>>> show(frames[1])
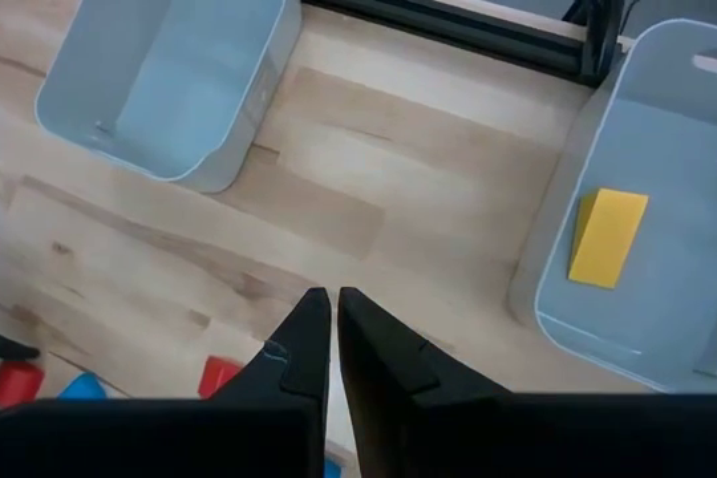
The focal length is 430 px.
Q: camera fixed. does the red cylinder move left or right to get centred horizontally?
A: Right
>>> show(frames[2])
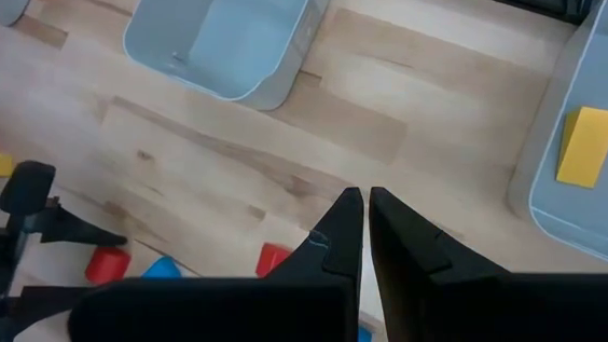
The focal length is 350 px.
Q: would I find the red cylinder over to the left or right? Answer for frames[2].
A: Left
